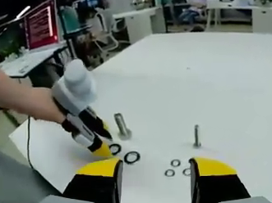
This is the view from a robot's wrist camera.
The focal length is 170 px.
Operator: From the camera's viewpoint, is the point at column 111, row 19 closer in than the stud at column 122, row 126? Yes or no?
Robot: no
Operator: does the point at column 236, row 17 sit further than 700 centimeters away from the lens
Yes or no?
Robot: no
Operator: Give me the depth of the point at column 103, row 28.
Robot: 253.1 centimeters, roughly.
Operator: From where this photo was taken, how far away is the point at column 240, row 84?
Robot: The camera is 47.3 centimeters from the point at column 240, row 84.
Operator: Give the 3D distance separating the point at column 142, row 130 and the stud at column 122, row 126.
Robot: I'd say 5.9 centimeters.
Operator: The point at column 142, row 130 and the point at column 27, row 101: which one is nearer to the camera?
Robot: Closer: the point at column 27, row 101
